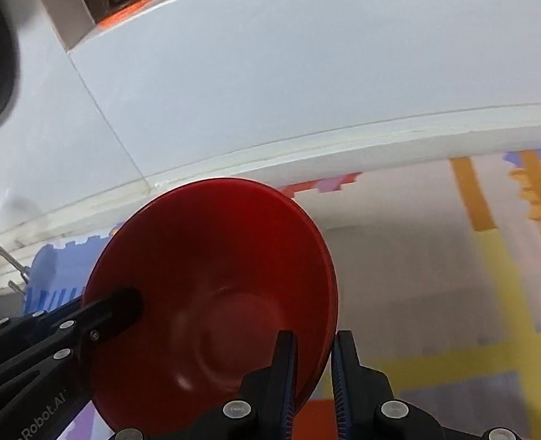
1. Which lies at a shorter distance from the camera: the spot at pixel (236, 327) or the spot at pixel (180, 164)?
spot at pixel (236, 327)
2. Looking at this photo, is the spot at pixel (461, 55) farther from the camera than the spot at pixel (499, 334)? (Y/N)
Y.
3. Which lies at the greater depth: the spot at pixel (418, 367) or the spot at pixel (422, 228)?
spot at pixel (422, 228)
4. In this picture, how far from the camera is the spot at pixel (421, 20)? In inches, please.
10.5
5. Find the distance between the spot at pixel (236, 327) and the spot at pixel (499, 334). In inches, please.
8.3
